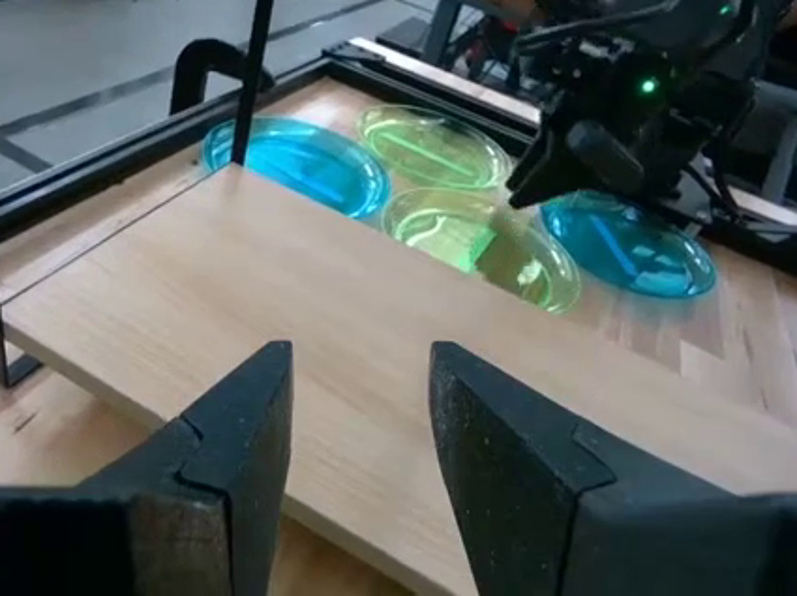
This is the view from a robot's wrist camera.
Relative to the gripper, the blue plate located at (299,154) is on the left.
